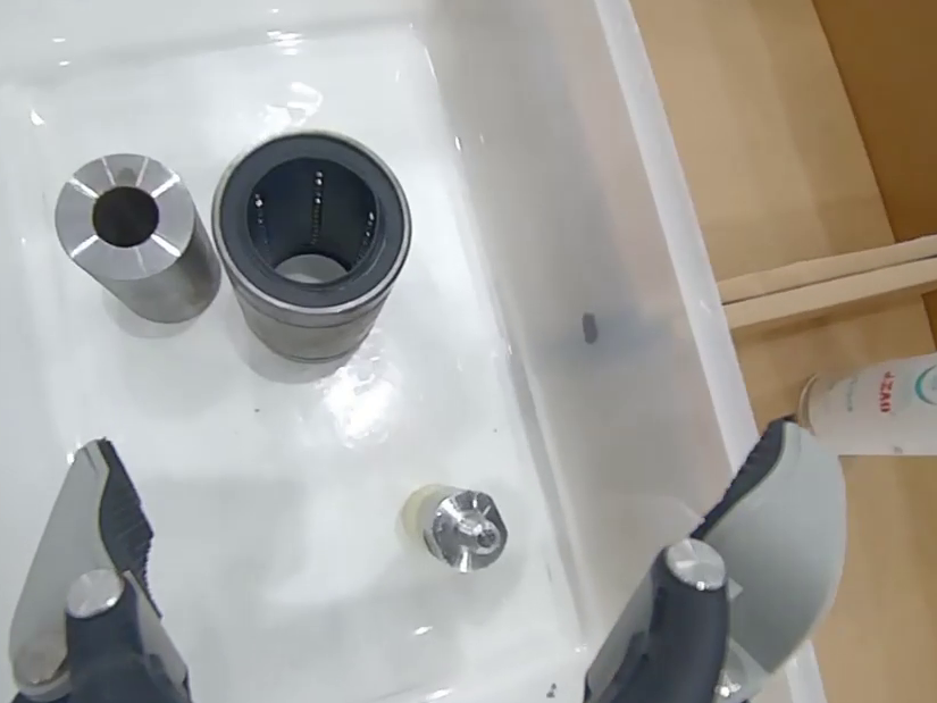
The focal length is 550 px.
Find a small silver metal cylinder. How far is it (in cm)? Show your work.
Position in the image: (126, 220)
Edges: (103, 285), (185, 186)
Apparent span = sqrt((185 - 103)^2 + (285 - 186)^2) = 129 px
Real span: about 3.7 cm
Distance from the camera = focal length * real span / apparent span = 550 * 3.7 / 129 = 15.8 cm
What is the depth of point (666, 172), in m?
0.130
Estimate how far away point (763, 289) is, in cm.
17.0
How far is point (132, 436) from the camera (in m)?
0.199
